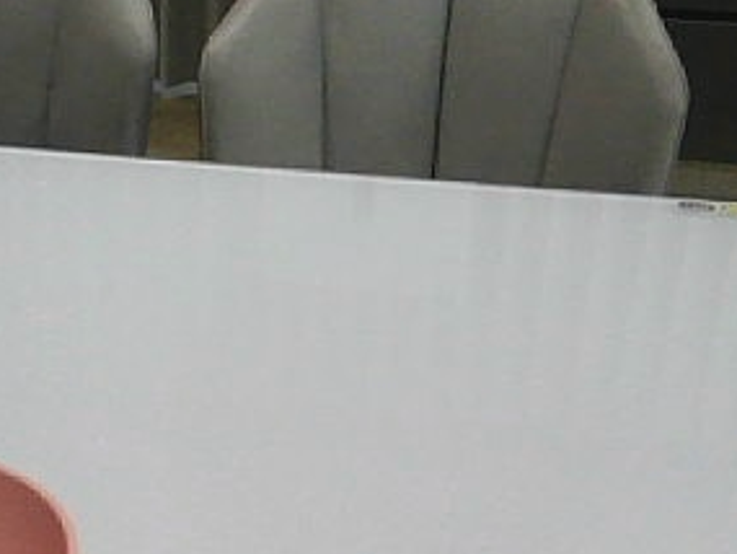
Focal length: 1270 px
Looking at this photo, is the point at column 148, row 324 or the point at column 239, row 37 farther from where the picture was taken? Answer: the point at column 239, row 37
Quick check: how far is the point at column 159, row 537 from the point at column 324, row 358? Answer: roughly 17.7 cm
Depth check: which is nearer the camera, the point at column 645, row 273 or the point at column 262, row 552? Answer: the point at column 262, row 552
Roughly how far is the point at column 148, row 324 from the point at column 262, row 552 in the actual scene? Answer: roughly 21.6 cm
